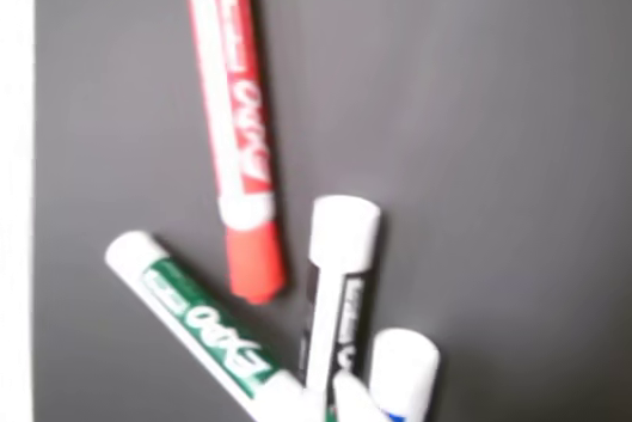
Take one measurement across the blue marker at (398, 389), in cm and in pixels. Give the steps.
Actual size: about 2.0 cm
Edge pixels: (369, 383), (431, 396)
Size in the image = sqrt((431 - 369)^2 + (396 - 383)^2) = 63 px
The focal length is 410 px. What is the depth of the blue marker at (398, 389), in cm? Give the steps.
Depth = focal length * actual size / size in the image = 410 * 2.0 / 63 = 13.0 cm
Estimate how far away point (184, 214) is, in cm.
18.3
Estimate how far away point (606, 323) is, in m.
0.118
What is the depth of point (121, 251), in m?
0.178
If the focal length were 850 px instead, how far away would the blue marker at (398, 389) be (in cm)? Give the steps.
Depth = focal length * actual size / size in the image = 850 * 2.0 / 63 = 27.0 cm
